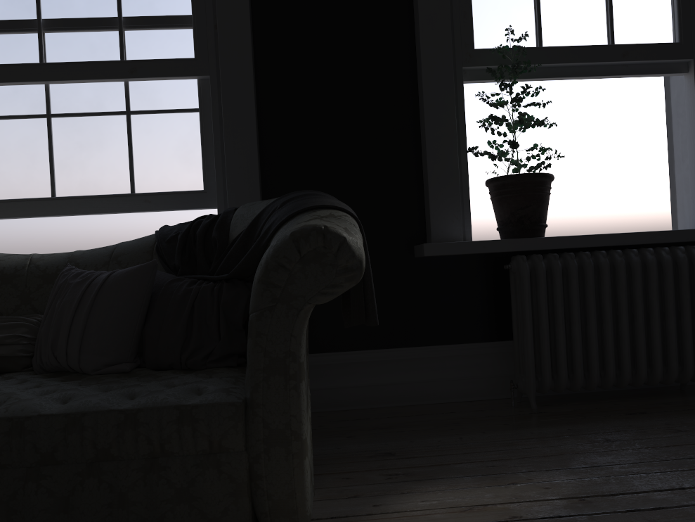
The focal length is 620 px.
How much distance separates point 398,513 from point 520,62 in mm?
2383

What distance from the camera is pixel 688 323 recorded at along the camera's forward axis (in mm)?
3307

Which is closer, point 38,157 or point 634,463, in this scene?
point 634,463

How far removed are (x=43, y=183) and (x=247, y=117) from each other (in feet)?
3.89

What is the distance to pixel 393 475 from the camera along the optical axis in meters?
2.37

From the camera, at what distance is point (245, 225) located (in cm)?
264

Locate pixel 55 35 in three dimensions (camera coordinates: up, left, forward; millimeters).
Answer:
(1222, 1583, 3415)

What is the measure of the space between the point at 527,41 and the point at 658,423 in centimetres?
217

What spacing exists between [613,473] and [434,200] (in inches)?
67.8

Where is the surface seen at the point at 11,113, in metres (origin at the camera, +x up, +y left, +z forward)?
(0.81, 1.84, 3.44)

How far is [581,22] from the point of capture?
361 cm

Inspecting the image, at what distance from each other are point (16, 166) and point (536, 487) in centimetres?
308

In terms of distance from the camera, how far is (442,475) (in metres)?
2.34

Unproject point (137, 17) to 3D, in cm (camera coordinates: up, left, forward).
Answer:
(133, 115, 344)

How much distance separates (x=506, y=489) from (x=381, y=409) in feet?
4.52

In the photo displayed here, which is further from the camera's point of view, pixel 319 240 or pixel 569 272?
pixel 569 272

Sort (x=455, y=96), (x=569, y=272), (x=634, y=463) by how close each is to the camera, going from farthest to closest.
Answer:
1. (x=455, y=96)
2. (x=569, y=272)
3. (x=634, y=463)

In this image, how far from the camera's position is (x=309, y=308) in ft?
6.23

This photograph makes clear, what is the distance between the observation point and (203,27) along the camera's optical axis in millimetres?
3441

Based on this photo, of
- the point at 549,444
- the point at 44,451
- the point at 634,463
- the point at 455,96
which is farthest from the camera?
the point at 455,96

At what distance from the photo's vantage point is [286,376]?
188 cm

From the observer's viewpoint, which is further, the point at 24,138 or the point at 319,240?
the point at 24,138

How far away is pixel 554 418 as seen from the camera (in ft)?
10.1
